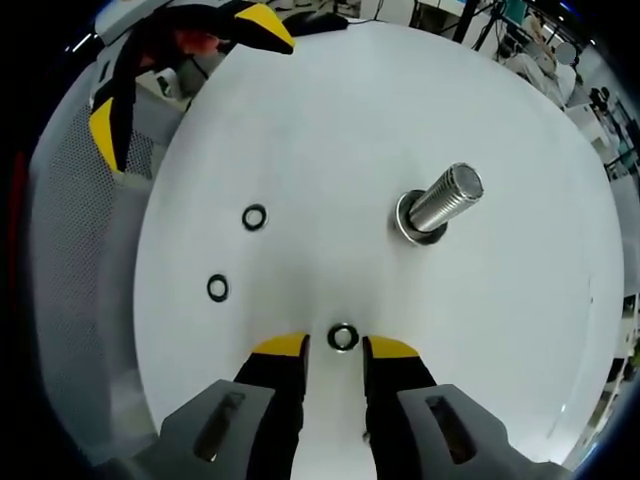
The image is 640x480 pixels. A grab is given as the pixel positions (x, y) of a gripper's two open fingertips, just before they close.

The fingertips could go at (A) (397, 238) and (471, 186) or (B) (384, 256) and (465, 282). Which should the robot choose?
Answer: A

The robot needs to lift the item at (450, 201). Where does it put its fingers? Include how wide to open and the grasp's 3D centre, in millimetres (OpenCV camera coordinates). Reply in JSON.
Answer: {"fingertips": [[409, 178], [456, 239]], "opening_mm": 41, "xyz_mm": [55, -19, 100]}

